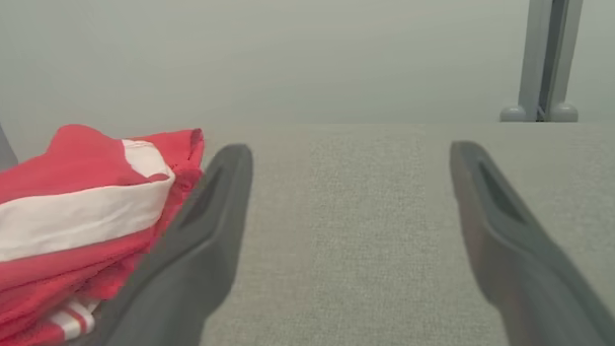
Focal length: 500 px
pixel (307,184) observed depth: 15.8 inches.
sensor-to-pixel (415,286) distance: 11.9 inches.
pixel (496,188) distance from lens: 3.5 inches.
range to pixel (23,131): 37.6 inches.
